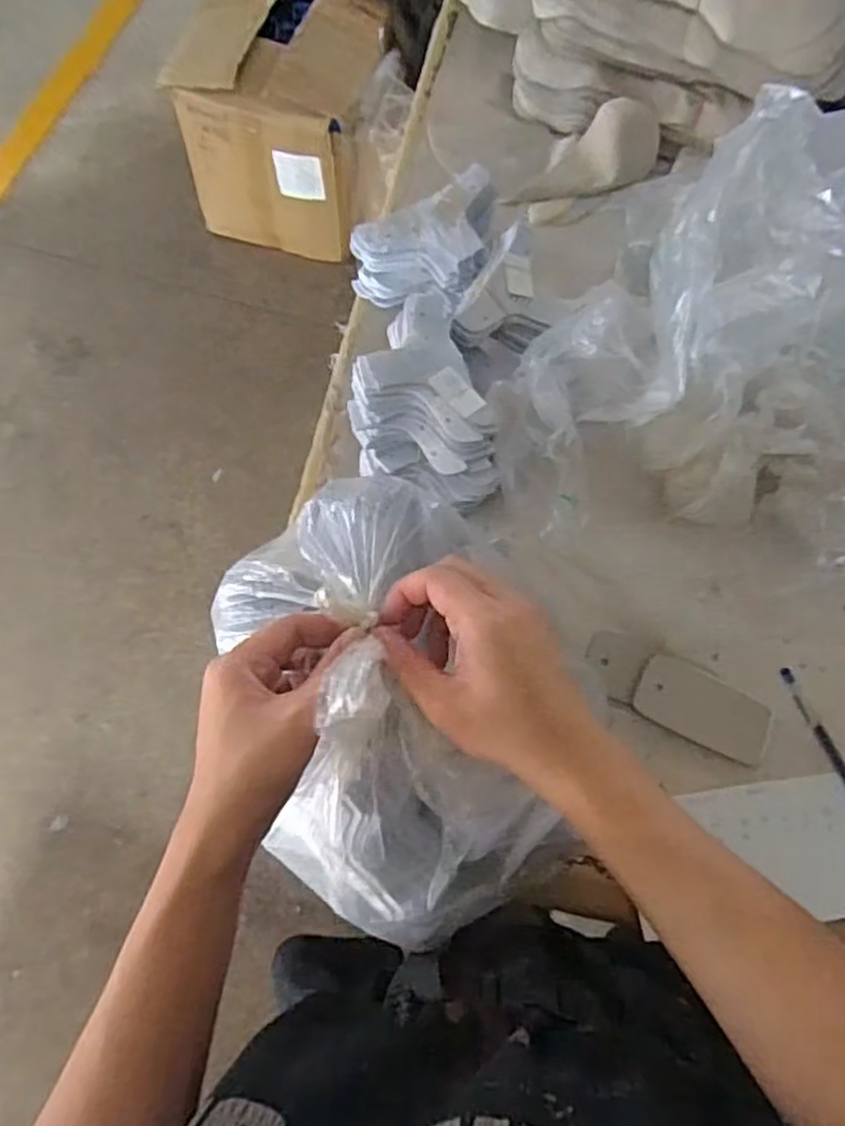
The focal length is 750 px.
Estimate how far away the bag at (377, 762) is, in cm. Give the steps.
Edge pixels: (315, 496), (464, 927)
True span ≈ 26.6 cm
Span in pixels = sqrt((464 - 315)^2 + (927 - 496)^2) = 456 px
Depth = focal length * true span / span in pixels = 750 * 26.6 / 456 = 43.8 cm
